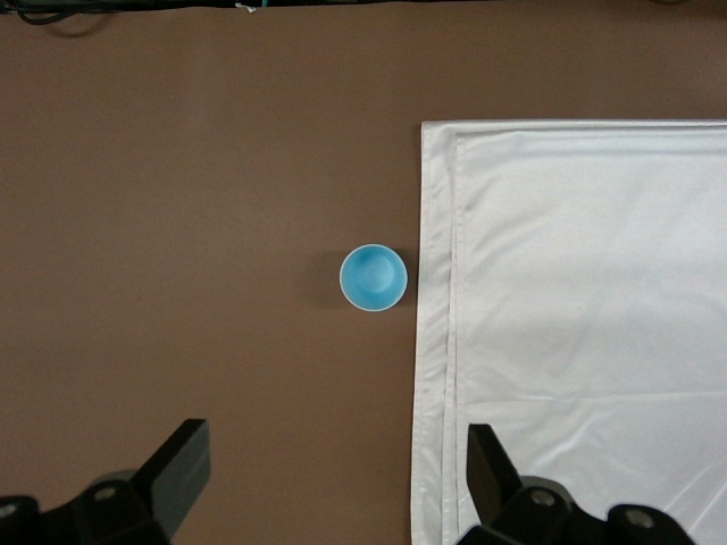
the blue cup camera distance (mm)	581
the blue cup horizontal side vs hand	right
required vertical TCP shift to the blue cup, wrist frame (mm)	up by 25
